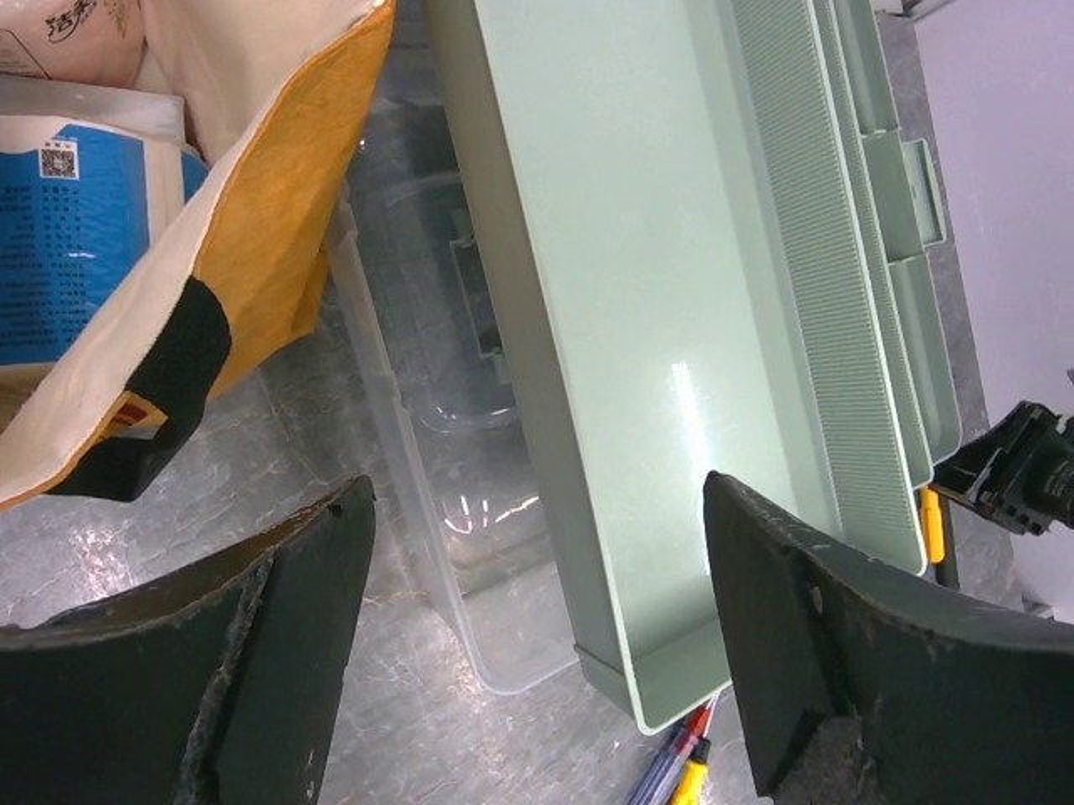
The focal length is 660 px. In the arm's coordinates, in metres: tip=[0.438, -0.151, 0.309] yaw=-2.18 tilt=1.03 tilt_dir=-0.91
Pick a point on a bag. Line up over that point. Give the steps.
Bag: pixel (277, 218)
Going straight down, the gripper lands at: (332, 477)
Error right in the picture ≈ -0.049 m
Error up in the picture ≈ 0.099 m
Picture right, in the arm's axes = (cos(yaw), sin(yaw)) = (cos(-2.18), sin(-2.18)) = (-0.572, -0.820)
Picture up, in the arm's axes = (-sin(yaw), cos(yaw)) = (0.820, -0.572)
Move = error right * picture right + error up * picture up = -0.049 * (-0.572, -0.820) + 0.099 * (0.820, -0.572) = (0.109, -0.016) m
Target = tip + move = (0.438, -0.151) + (0.109, -0.016) = (0.547, -0.167) m
Distance to move = sqrt(0.109^2 + (-0.016)^2) = 0.110 m
Already lined up (within 0.02 m)? 0.110 >= 0.02, so no
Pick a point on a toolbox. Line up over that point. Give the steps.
Toolbox: pixel (638, 336)
Going straight down, the gripper lands at: (332, 477)
Error right in the picture ≈ 0.095 m
Error up in the picture ≈ 0.061 m
Picture right, in the arm's axes = (cos(yaw), sin(yaw)) = (cos(-2.18), sin(-2.18)) = (-0.572, -0.820)
Picture up, in the arm's axes = (-sin(yaw), cos(yaw)) = (0.820, -0.572)
Move = error right * picture right + error up * picture up = 0.095 * (-0.572, -0.820) + 0.061 * (0.820, -0.572) = (-0.004, -0.113) m
Target = tip + move = (0.438, -0.151) + (-0.004, -0.113) = (0.434, -0.264) m
Distance to move = sqrt((-0.004)^2 + (-0.113)^2) = 0.113 m
Already lined up (within 0.02 m)? 0.113 >= 0.02, so no
